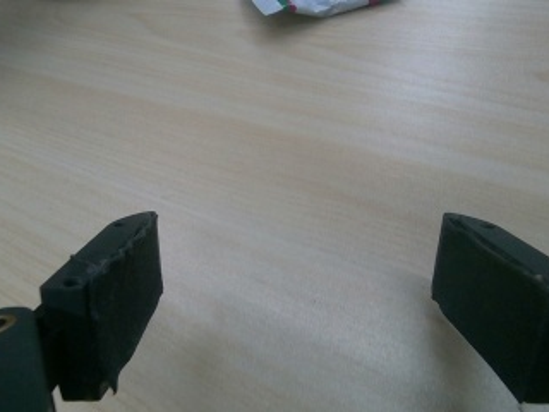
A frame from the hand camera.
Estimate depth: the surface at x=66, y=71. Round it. Depth: 21 cm.
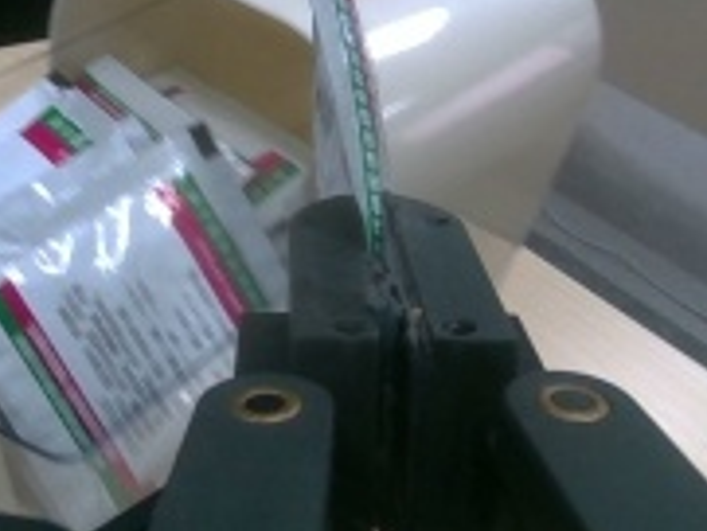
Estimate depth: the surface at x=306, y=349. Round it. Depth: 8 cm.
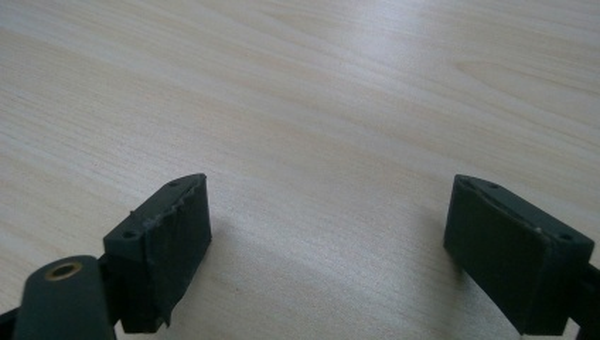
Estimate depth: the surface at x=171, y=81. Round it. Depth: 14 cm.
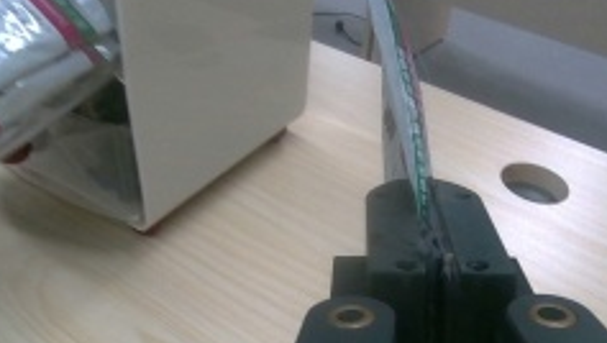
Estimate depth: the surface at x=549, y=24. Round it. Depth: 143 cm.
